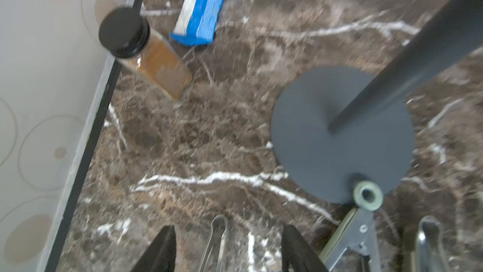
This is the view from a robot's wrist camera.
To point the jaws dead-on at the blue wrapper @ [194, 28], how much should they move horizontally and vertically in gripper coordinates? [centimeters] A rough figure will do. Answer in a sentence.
You'd move 4 centimetres left and 7 centimetres up.
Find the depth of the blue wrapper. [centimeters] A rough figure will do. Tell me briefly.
27 centimetres, roughly.
